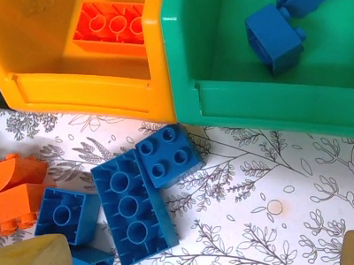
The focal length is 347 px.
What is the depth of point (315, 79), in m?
0.218
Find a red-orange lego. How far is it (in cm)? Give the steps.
Pixel: (115, 23)
Edge pixels: (109, 53), (112, 2)
Apparent size = sqrt((112 - 109)**2 + (53 - 2)**2) = 51 px
True size ~ 3.5 cm
Distance from the camera = focal length * true size / apparent size = 347 * 3.5 / 51 = 23.8 cm
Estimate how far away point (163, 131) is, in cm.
21.3
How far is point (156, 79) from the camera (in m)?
0.189
